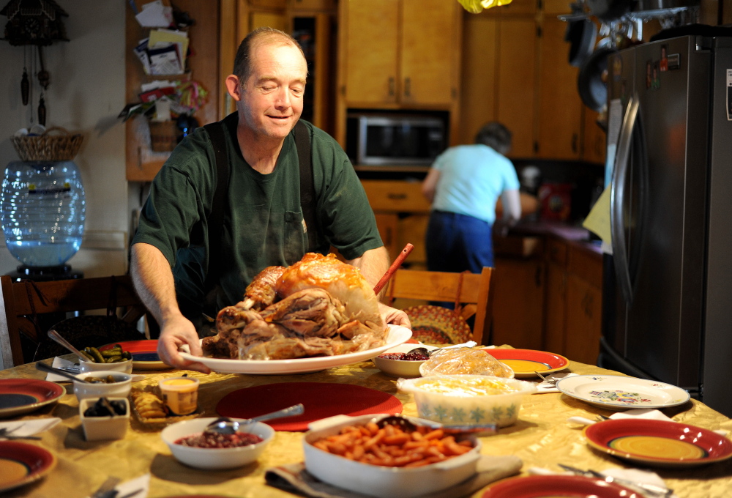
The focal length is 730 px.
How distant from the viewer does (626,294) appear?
2852mm

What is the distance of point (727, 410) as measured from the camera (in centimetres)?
251

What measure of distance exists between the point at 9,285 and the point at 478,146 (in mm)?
2836

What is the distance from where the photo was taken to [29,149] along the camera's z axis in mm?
3262

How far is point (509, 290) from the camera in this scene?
16.6ft

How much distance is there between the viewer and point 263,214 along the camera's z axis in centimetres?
207

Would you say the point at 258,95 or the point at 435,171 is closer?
the point at 258,95

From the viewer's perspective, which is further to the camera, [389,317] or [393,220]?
[393,220]

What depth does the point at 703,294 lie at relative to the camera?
2.48 m

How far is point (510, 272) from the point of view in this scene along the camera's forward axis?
5043 mm

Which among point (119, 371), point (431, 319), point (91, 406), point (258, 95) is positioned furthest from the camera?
point (431, 319)

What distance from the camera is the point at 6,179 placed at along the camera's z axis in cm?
336

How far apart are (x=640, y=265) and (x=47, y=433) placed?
2.18m

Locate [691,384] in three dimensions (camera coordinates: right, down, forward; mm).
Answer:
(1122, 466, 2516)

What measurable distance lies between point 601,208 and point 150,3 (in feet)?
7.38

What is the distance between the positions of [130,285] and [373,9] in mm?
3161

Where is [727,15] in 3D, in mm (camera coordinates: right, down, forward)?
(1445, -933, 2920)

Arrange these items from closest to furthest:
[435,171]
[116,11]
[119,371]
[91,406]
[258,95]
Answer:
[91,406] → [119,371] → [258,95] → [116,11] → [435,171]

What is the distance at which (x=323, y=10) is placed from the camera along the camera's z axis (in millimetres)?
4996

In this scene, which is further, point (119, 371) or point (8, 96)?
point (8, 96)

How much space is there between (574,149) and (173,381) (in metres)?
4.46

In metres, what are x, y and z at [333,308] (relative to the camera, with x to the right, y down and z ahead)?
(-0.06, 0.12, 1.44)

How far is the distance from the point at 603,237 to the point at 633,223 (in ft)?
0.99
